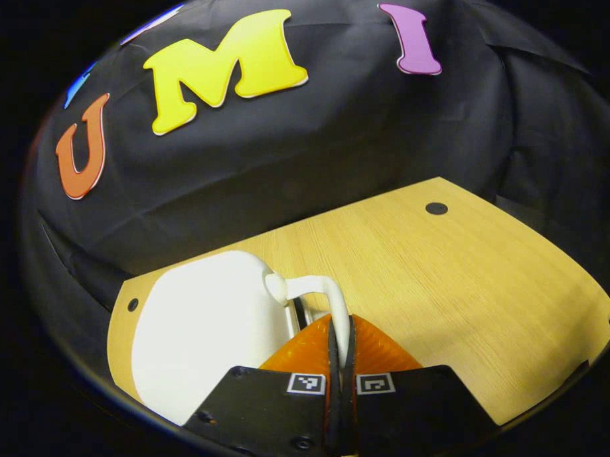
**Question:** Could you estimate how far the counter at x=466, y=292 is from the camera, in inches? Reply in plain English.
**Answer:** The z-distance from the camera to the counter at x=466, y=292 is 9.3 in.

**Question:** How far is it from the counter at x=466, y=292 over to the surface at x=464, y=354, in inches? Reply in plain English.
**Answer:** Straight-line distance, the counter at x=466, y=292 to the surface at x=464, y=354: 4.5 in.

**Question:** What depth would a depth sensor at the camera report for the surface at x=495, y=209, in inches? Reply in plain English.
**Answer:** The camera's distance to the surface at x=495, y=209 comes out to 13.7 in.

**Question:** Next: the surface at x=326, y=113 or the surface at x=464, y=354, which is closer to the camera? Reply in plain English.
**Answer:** The surface at x=326, y=113 and the surface at x=464, y=354 differ in depth, and the closer of them is the surface at x=464, y=354.

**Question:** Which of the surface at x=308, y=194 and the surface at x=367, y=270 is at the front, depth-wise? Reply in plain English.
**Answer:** Looking at the surface at x=308, y=194 and the surface at x=367, y=270, the camera sits closer to the surface at x=367, y=270.

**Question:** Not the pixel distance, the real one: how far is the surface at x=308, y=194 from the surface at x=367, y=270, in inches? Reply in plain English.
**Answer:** The vector from the surface at x=308, y=194 to the surface at x=367, y=270 has a length of 9.5 in.

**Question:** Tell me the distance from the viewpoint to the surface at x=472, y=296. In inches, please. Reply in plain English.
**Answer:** The image puts the surface at x=472, y=296 at a depth of 8.9 in.

